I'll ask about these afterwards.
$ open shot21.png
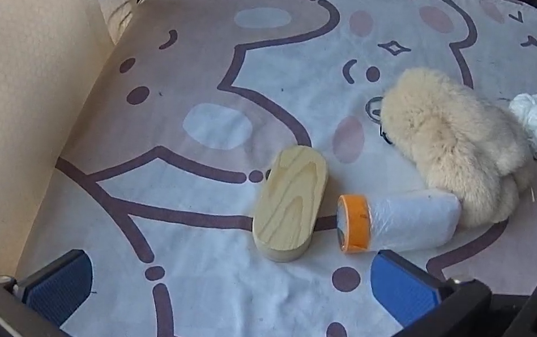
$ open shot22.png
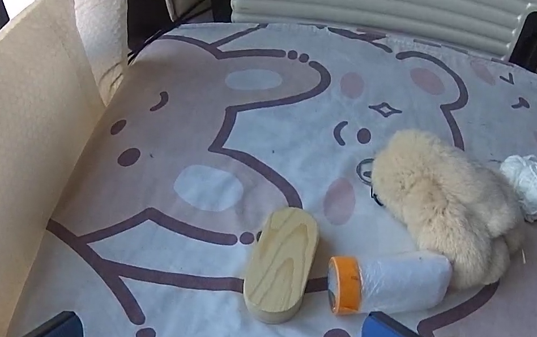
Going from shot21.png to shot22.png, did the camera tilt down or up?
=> up
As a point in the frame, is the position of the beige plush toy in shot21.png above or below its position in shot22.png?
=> above
